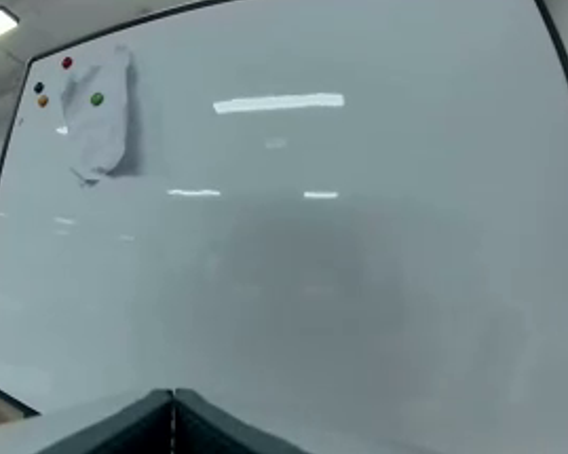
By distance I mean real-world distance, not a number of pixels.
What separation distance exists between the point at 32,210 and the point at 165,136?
35.4 cm

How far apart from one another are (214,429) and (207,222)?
419mm

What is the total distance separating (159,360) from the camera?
44.7cm

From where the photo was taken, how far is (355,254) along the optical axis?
1.461ft

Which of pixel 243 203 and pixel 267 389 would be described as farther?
pixel 243 203

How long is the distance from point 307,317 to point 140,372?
0.277m

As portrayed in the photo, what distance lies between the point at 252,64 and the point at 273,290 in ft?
1.248

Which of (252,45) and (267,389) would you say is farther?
(252,45)

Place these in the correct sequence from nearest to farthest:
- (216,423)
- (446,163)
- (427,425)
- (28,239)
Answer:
(216,423), (427,425), (446,163), (28,239)

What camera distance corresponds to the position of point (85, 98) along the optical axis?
0.572 metres

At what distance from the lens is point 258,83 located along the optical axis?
0.520m

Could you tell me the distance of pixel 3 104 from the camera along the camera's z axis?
2.864m

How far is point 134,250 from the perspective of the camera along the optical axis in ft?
1.604

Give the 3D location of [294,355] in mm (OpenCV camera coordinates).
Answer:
(20, 173, 427)

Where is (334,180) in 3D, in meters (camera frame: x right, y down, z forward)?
(0.073, -0.065, 0.470)

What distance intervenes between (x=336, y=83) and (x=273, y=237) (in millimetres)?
262

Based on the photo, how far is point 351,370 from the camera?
0.416m

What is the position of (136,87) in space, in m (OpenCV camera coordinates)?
(-0.278, -0.286, 0.559)

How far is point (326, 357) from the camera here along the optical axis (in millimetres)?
422

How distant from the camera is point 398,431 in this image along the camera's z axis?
1.288ft

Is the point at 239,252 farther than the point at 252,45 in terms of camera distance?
No

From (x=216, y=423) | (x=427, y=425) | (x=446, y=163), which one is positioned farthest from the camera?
(x=446, y=163)

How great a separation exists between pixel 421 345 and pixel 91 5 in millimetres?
3034
